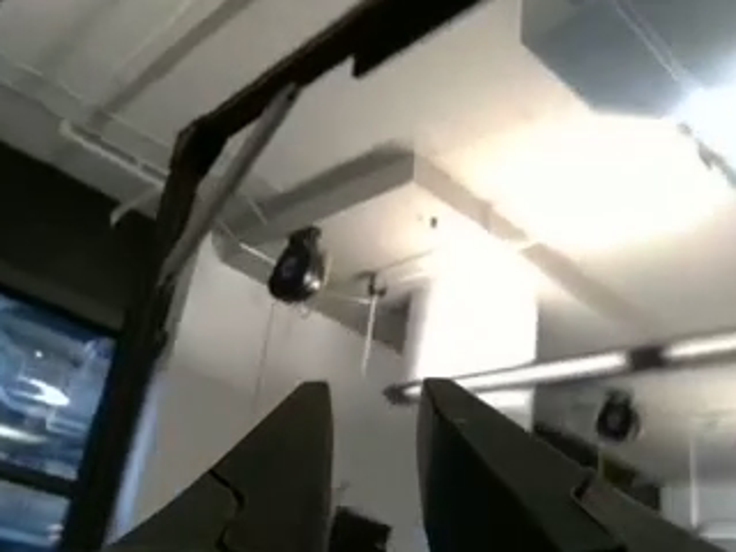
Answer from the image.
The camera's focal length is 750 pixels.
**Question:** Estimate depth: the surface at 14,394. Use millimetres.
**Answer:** About 2909 millimetres.

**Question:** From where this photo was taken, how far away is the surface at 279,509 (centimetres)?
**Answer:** About 6.5 centimetres.

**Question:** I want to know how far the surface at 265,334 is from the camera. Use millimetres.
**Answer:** About 3211 millimetres.

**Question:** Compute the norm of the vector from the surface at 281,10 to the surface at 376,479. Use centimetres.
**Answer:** About 198.2 centimetres.

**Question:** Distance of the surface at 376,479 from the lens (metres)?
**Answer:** About 3.203 metres.

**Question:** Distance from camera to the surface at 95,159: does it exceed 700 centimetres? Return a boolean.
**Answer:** False

